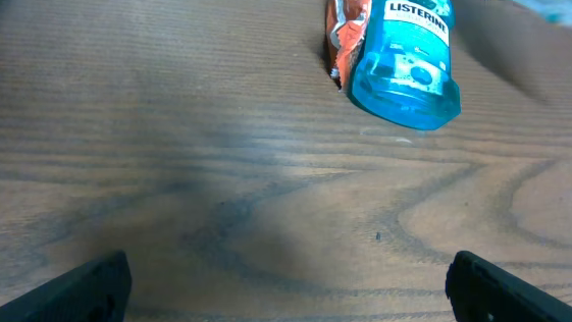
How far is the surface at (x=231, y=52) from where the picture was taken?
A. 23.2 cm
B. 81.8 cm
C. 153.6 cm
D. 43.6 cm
A
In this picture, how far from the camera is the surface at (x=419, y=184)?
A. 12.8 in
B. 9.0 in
B
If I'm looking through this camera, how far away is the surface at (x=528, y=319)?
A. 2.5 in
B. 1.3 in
A
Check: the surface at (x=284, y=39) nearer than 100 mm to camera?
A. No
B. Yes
A
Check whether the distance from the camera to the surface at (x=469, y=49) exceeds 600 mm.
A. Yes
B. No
B
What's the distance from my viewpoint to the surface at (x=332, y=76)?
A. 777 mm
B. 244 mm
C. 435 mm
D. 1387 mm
B
